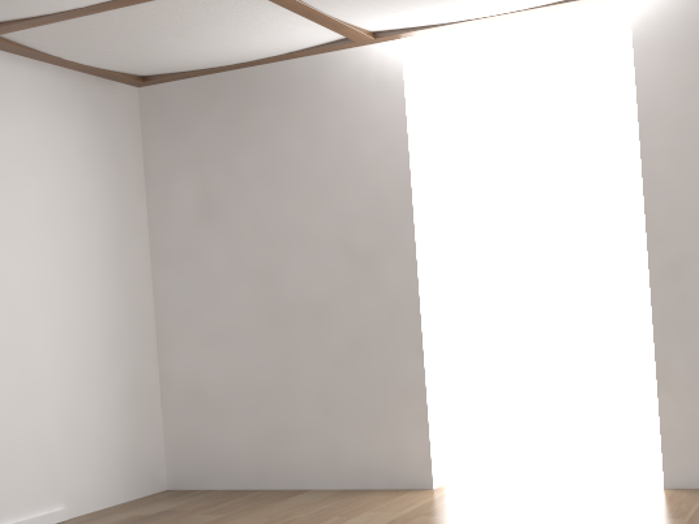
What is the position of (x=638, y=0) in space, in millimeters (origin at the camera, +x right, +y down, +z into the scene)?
(1415, -1280, 5844)

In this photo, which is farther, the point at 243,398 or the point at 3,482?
the point at 243,398

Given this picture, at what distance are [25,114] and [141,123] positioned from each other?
1.08m

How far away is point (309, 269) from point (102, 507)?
1.76 meters

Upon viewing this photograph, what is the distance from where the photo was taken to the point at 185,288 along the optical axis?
685 centimetres

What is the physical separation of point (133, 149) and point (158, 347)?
3.92 ft

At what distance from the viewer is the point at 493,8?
550 centimetres

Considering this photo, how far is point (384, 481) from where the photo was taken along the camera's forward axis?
6.33 m

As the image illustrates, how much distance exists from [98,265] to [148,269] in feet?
1.64

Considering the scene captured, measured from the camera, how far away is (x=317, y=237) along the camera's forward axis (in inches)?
257

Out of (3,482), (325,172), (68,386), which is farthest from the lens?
(325,172)

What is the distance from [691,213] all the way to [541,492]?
61.8 inches

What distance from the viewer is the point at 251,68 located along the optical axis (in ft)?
22.0

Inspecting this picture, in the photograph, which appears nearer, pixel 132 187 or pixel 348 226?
pixel 348 226

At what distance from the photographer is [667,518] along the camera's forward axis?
4.96 meters

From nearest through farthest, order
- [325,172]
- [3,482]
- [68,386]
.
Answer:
[3,482]
[68,386]
[325,172]

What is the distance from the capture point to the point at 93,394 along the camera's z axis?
630cm

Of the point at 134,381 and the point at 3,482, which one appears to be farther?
the point at 134,381

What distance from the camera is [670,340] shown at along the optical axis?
5.74 m

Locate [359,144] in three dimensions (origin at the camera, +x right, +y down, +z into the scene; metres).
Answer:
(0.05, -0.65, 6.42)

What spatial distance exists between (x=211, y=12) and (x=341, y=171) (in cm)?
152

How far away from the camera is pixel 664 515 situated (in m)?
5.03

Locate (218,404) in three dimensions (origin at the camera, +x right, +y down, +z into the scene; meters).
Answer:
(-0.77, 0.84, 6.75)
